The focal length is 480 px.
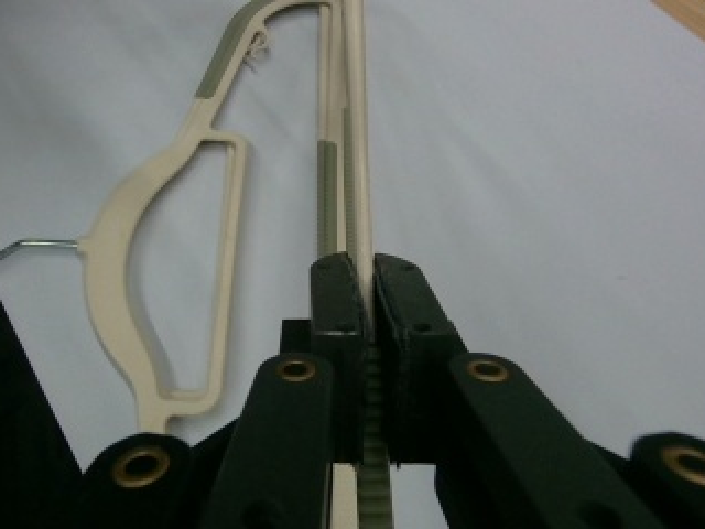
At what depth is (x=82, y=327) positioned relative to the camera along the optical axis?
21.2cm

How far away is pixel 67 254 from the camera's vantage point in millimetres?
226

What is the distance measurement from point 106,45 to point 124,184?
0.358ft

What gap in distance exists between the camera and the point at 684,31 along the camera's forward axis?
1.265 feet

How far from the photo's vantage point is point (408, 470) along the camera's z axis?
0.690 feet

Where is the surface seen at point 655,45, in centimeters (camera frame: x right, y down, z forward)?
(22.6, -16.4, 37.3)

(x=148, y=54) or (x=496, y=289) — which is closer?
(x=496, y=289)

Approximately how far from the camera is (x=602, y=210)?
0.965ft

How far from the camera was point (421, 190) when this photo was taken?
0.28 meters

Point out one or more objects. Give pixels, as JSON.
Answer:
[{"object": "hanger", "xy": [353, 133]}]

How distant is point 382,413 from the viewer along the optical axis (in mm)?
85

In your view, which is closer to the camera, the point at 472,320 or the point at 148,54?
the point at 472,320

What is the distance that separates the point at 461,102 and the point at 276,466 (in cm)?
30.3

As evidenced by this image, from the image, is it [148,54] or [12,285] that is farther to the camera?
[148,54]

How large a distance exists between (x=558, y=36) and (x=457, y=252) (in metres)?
0.21

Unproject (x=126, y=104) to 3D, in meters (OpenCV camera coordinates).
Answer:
(-0.133, -0.094, 0.271)

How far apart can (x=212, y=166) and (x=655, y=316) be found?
0.25 metres

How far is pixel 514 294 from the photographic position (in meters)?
0.26
